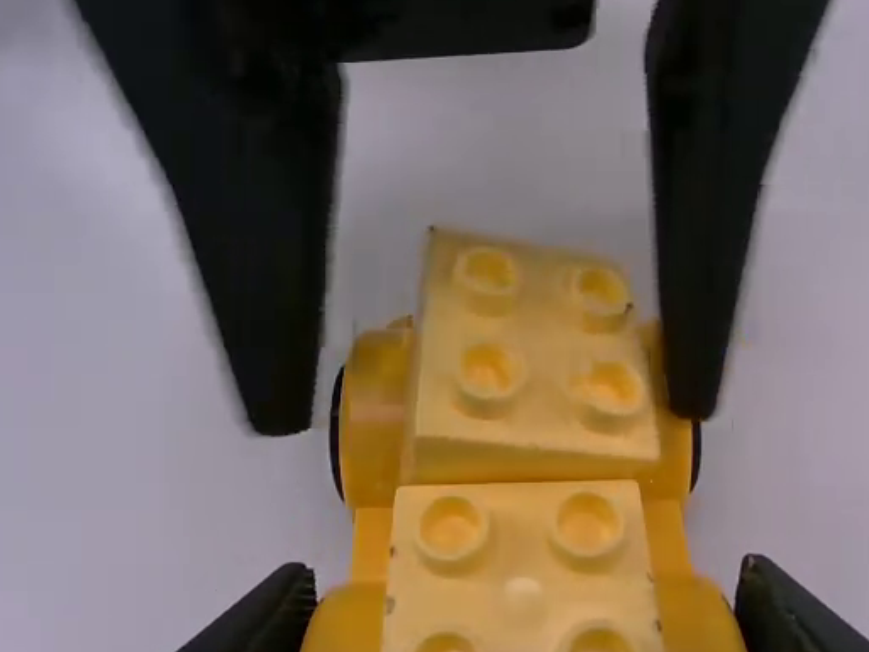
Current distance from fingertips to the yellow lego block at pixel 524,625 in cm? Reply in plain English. That's about 2.3 cm.
